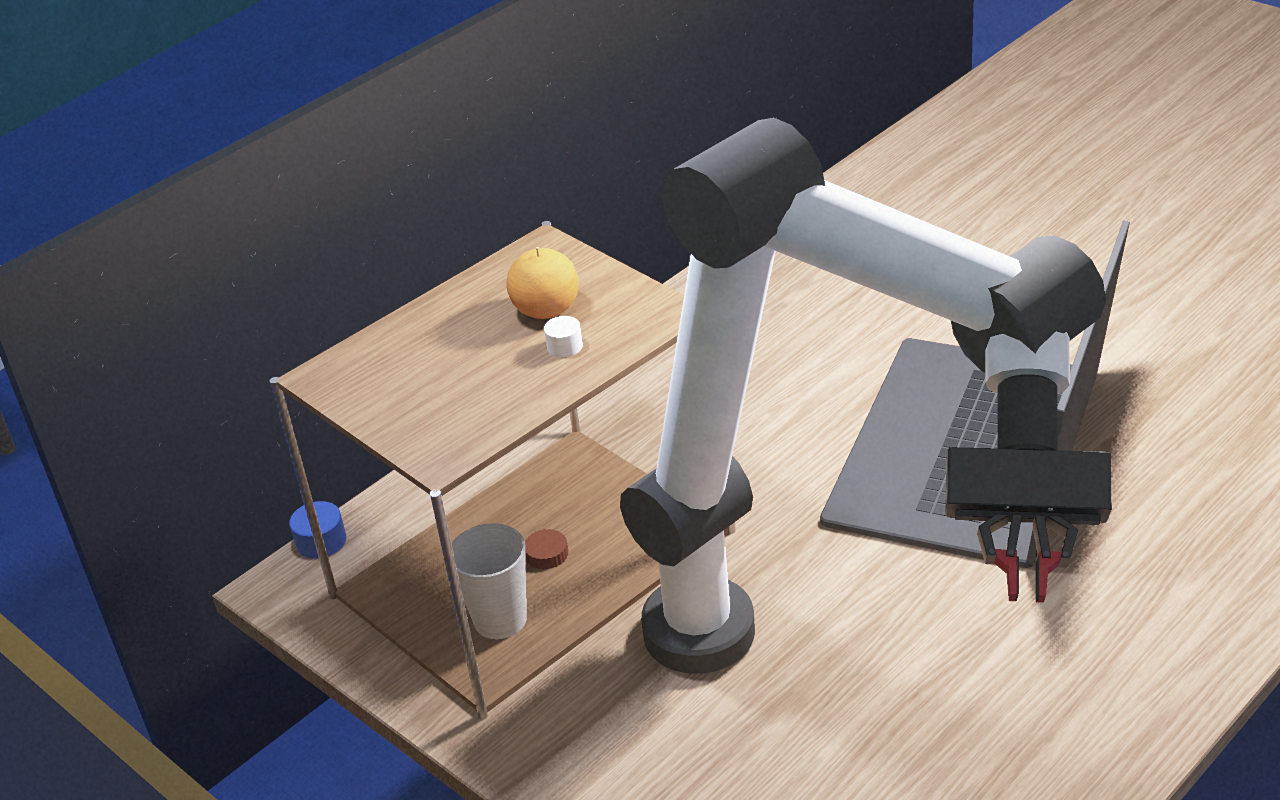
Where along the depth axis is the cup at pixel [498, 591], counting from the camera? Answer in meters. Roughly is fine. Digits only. 1.8
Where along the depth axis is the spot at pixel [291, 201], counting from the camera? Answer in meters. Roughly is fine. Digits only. 2.3
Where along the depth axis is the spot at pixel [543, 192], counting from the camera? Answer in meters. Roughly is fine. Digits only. 2.6
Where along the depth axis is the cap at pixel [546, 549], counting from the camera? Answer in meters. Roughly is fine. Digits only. 2.0
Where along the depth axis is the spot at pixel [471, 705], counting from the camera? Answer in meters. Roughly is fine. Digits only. 1.8
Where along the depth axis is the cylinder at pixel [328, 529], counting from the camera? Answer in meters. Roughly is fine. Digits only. 2.0
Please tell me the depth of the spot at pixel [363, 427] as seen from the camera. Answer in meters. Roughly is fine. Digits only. 1.7
